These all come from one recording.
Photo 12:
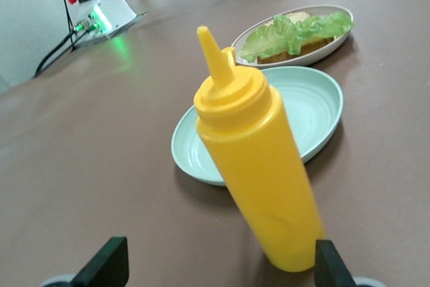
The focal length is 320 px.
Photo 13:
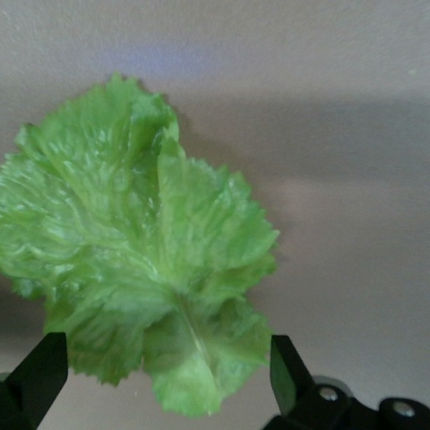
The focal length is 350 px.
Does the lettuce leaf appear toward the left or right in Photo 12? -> right
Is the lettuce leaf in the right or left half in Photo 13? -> left
